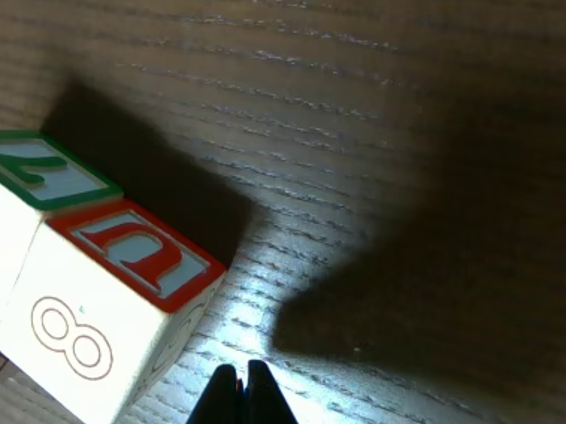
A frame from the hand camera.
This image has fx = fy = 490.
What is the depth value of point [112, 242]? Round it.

9 centimetres

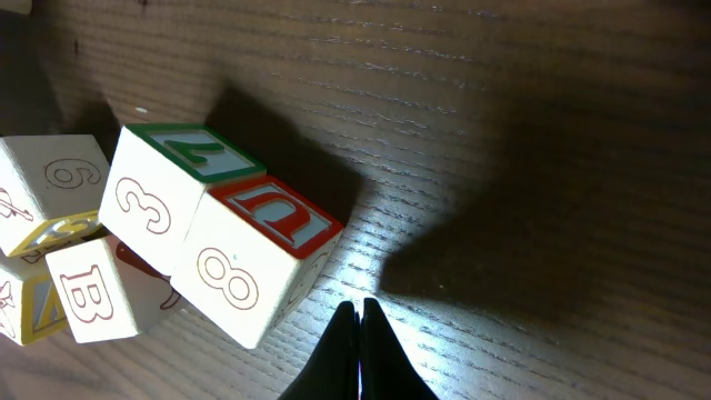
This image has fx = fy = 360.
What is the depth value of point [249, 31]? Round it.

11 centimetres

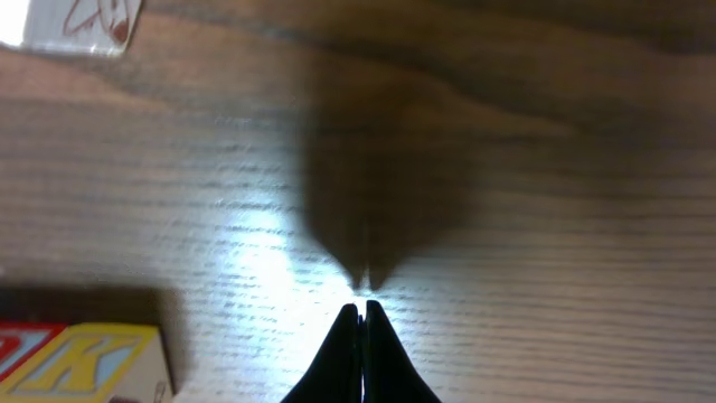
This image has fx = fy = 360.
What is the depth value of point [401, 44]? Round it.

8 centimetres

